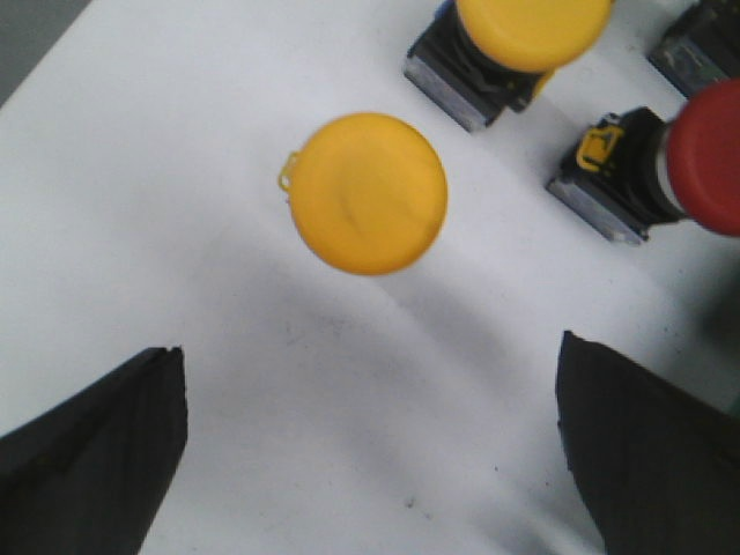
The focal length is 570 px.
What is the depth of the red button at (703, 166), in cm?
14.0
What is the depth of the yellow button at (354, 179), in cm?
13.5
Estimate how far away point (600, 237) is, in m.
0.215
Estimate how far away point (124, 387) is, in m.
0.087
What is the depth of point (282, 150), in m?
0.204
